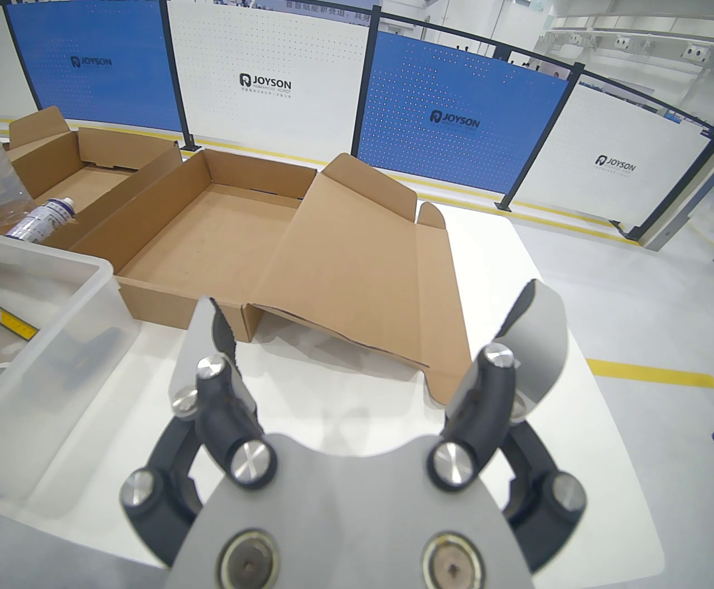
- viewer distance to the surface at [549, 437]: 278 mm
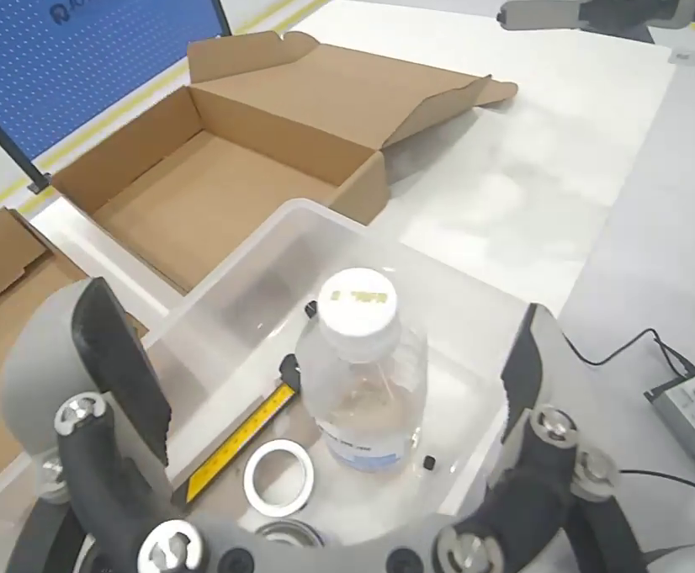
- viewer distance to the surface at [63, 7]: 1818 mm
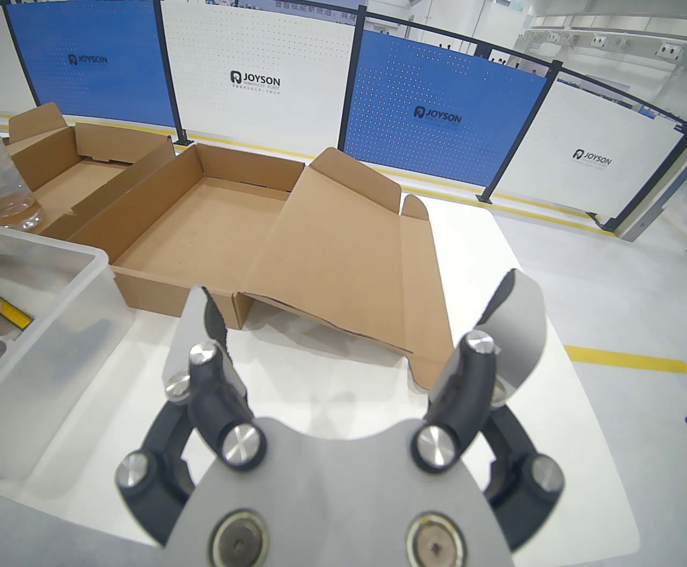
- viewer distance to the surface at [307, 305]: 284 mm
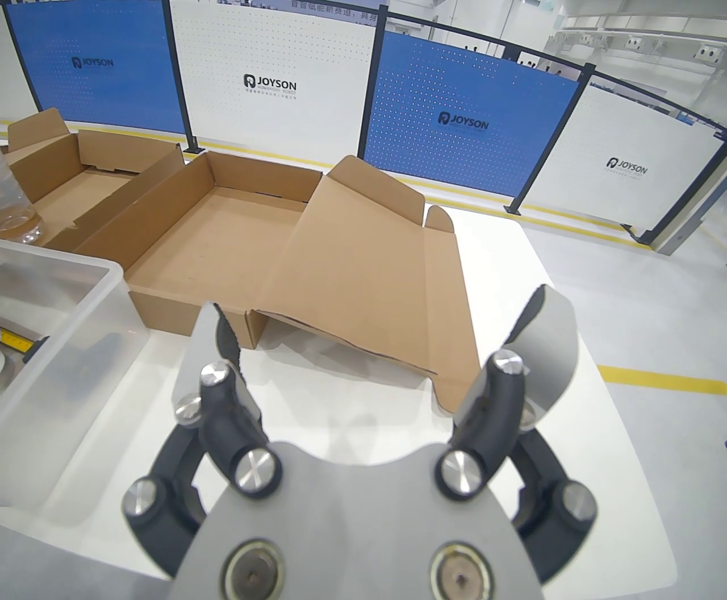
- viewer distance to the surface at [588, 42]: 2393 mm
